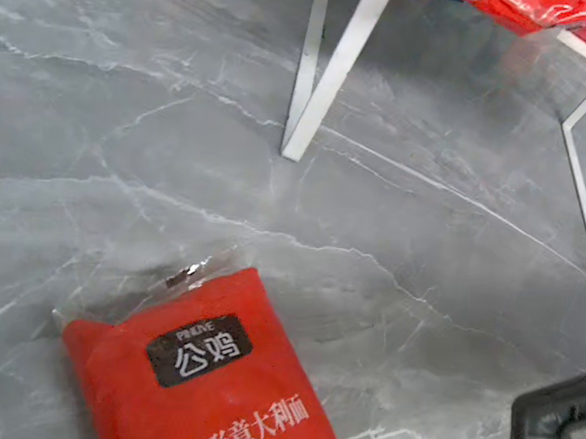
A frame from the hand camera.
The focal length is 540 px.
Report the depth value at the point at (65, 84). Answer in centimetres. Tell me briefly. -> Seen from the camera, the point at (65, 84) lies at a depth of 33.9 cm.
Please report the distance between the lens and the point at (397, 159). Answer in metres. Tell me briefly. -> The point at (397, 159) has a depth from the camera of 0.405 m.
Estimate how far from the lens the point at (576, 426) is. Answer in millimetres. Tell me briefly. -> Seen from the camera, the point at (576, 426) lies at a depth of 130 mm.
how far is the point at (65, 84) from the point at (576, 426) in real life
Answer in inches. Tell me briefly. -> Going straight from the point at (576, 426) to the point at (65, 84) covers 12.1 in.
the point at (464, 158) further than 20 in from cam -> No.
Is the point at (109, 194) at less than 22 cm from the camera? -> No.
